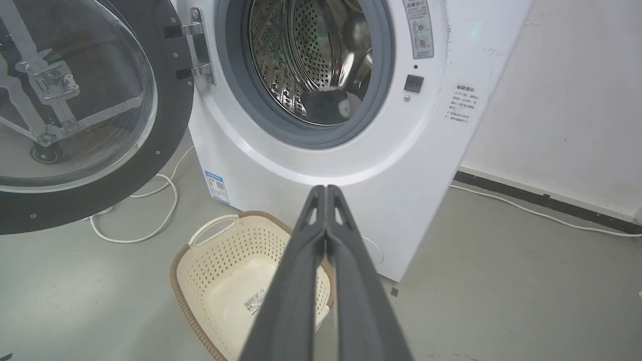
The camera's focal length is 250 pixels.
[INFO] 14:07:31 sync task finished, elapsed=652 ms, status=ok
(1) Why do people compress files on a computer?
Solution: Compressing files makes them take up less storage space and quicker to send.
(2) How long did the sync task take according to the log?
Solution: 652 ms
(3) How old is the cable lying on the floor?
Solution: Can't tell from the photo
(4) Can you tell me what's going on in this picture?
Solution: A gripper points toward a white front-loading washing machine with its round door open and a cream basket on the floor in front of it.
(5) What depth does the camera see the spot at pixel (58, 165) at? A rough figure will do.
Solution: Roughly 34 centimeters
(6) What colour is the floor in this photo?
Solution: Grey
